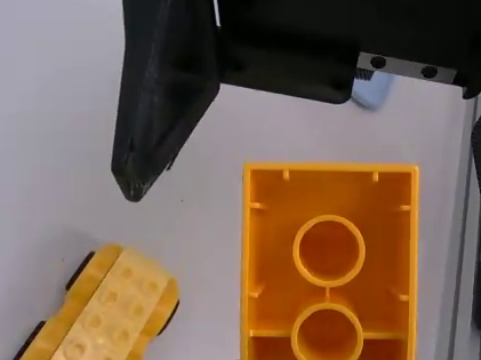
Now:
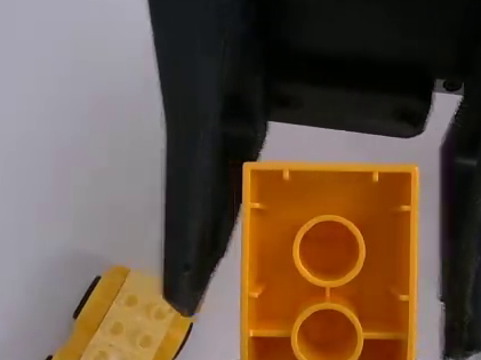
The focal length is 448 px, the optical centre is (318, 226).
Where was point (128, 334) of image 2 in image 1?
[121, 303]
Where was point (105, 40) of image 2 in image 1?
[108, 38]
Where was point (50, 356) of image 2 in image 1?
[43, 321]
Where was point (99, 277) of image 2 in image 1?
[93, 252]
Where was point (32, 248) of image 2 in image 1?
[29, 222]
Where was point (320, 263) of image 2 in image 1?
moved
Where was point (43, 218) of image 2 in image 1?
[41, 195]
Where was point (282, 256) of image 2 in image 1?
moved
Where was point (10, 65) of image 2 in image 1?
[18, 52]
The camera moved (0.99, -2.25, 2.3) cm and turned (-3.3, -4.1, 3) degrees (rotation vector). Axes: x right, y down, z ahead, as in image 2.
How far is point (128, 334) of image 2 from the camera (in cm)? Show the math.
In image 1: (121, 303)
Lens distortion: small
Corrected for the turn = (121, 303) rotated by (3.3, 4.1, -3) degrees = (163, 284)
Disparity in y = 284 − 334 = -50 px
Pixels from centre = 284 − 226 = 58 px
Depth = (focal length × move down − pixels from centre × move ahead) / disparity = (448 × (-2.25) − 58 × 2.3) / (-50) = (-1008 − 133.4) / (-50) = -1141.4 / (-50) = 22.8 cm
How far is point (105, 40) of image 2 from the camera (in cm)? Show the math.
In image 1: (108, 38)
Lens distortion: small
Corrected for the turn = (108, 38) rotated by (3.3, 4.1, -3) degrees = (131, 24)
Disparity in x = 131 − 105 = 26 px
Pixels from centre = 131 − 318 = -187 px
Depth = (focal length × move right − pixels from centre × move ahead) / disparity = (448 × 0.99 − (-187) × 2.3) / 26 = (443.52 − (-430.1)) / 26 = 873.62 / 26 = 33.6 cm
